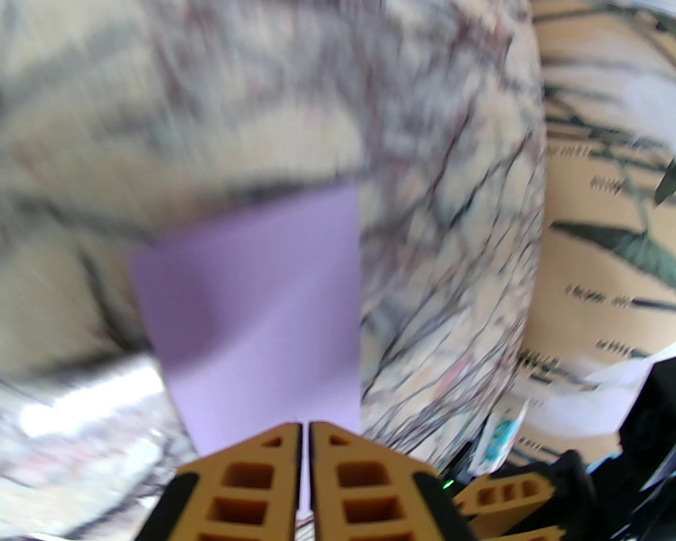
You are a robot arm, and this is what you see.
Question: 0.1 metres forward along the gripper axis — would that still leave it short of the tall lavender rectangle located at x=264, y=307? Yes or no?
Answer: No.

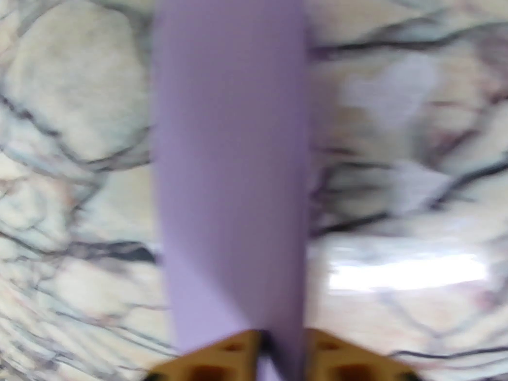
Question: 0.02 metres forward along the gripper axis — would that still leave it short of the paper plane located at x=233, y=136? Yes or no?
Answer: Yes.

